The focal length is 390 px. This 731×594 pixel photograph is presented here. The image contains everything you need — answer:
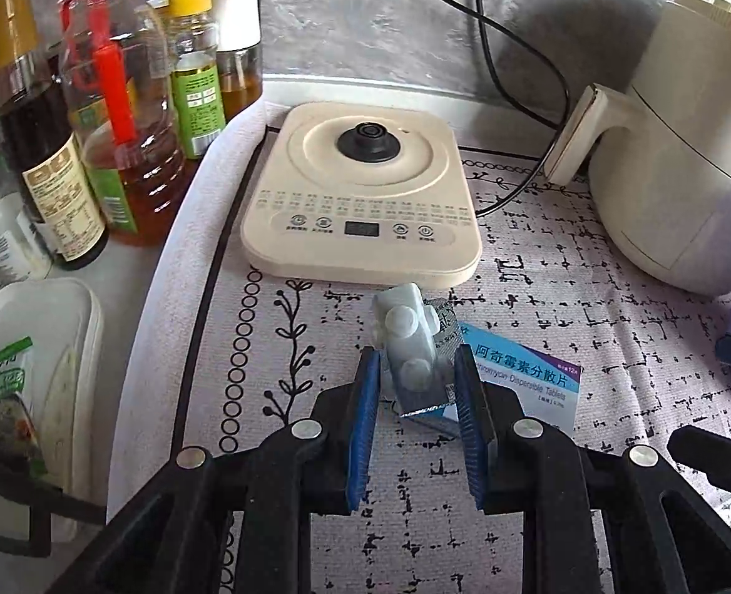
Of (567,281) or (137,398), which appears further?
(567,281)

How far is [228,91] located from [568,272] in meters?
0.343

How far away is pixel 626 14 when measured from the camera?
0.261 meters

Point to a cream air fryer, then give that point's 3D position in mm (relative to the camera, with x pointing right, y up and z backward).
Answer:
(721,173), at (271, 89, -188)

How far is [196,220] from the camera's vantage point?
10.49 inches

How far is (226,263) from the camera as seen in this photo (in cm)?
27.2

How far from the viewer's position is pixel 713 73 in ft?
0.515

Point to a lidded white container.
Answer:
(38, 378)

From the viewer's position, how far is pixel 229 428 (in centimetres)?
20.3

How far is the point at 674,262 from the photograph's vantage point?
0.262 metres

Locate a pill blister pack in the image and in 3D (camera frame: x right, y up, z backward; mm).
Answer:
[412,345], at (15, -16, -121)

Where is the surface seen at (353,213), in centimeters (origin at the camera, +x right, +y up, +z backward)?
(-0.9, 6.0, -27.4)

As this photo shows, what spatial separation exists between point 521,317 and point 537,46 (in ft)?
0.964

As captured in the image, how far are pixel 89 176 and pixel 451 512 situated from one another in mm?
321

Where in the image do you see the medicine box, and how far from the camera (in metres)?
[531,383], 0.207 metres

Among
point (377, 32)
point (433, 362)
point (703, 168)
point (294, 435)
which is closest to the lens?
point (294, 435)

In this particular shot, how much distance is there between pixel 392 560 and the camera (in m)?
0.166

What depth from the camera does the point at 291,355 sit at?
23.4 cm

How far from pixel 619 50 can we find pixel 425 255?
0.351 m

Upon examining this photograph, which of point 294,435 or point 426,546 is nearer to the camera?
point 294,435

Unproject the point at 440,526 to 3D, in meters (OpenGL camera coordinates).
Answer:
(0.036, -0.125, -0.178)
